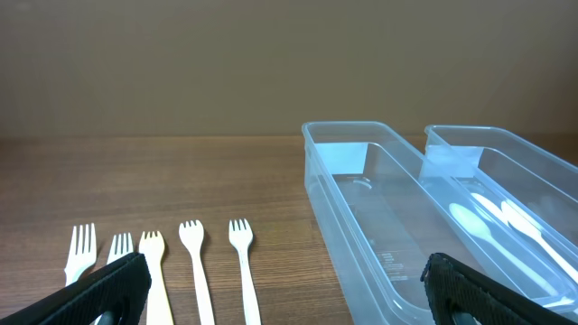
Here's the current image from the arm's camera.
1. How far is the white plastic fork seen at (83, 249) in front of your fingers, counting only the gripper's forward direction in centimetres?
18.1 cm.
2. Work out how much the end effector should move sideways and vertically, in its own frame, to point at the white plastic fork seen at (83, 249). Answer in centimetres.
23.4 cm to the left / 16.1 cm down.
